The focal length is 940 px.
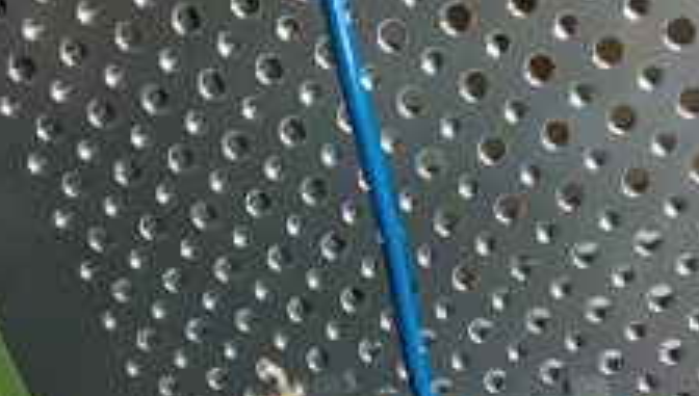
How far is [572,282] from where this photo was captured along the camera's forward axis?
11.28 inches

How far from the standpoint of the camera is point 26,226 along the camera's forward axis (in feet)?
1.086

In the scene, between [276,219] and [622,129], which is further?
[276,219]

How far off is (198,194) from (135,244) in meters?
0.031

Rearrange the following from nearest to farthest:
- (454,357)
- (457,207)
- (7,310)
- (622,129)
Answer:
(622,129), (457,207), (454,357), (7,310)

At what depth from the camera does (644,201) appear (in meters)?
0.272

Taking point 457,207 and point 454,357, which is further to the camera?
point 454,357

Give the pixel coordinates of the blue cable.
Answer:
(366,141)

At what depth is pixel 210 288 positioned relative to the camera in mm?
322

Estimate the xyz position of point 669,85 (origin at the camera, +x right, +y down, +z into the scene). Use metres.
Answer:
(0.089, -0.032, 0.259)

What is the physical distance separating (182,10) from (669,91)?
0.144 metres

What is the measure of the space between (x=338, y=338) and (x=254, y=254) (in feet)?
0.131

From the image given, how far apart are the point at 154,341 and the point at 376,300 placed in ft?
0.282

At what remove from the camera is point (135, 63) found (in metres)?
0.300

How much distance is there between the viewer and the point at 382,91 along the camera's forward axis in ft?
0.927

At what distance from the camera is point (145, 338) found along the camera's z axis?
1.112ft

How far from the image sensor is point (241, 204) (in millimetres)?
308

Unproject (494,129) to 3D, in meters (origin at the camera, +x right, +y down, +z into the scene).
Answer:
(0.043, -0.020, 0.277)
